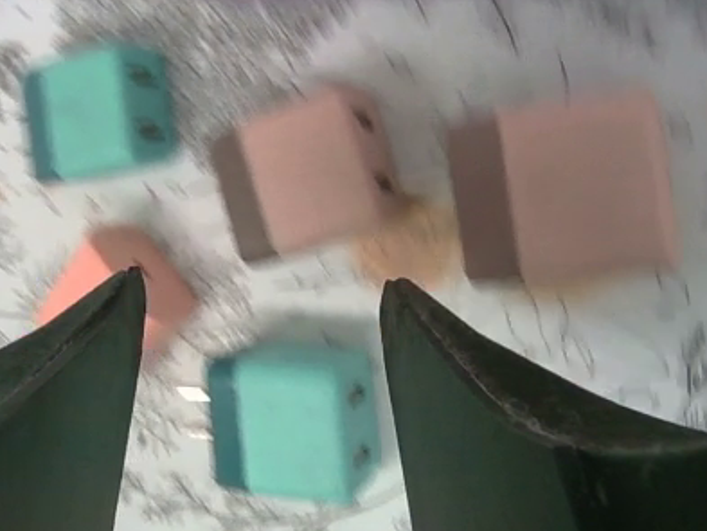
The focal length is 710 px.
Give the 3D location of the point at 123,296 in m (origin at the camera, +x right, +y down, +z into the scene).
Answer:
(-0.042, 0.006, 0.127)

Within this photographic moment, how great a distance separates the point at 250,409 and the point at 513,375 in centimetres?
12.3

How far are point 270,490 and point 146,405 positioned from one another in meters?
0.075

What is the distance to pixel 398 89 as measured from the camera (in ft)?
0.655

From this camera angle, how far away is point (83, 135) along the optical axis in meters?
0.217

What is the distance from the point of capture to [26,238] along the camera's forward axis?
0.893ft

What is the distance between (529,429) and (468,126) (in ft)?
0.346

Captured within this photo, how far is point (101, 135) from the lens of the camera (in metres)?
0.214

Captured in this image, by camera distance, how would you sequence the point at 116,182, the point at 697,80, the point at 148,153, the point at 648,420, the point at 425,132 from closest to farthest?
the point at 648,420, the point at 697,80, the point at 425,132, the point at 148,153, the point at 116,182

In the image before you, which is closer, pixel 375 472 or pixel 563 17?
pixel 563 17

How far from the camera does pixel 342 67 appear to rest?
20.6cm

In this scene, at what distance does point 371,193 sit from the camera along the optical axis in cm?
18.2

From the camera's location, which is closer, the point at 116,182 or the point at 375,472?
the point at 375,472

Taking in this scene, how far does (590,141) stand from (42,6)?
0.674 feet

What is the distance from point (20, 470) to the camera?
76 mm

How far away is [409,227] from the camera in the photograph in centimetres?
20.6

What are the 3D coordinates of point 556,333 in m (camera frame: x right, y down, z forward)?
(0.052, 0.017, 0.194)

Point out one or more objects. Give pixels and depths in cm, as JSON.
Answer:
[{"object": "loose plugs", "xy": [294, 423], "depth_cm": 20.1}]
